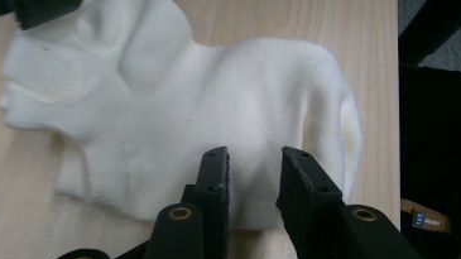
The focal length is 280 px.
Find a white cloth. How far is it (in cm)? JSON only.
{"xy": [152, 97], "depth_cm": 11.8}
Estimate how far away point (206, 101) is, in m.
0.123
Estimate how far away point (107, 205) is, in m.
0.109
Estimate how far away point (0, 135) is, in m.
0.112
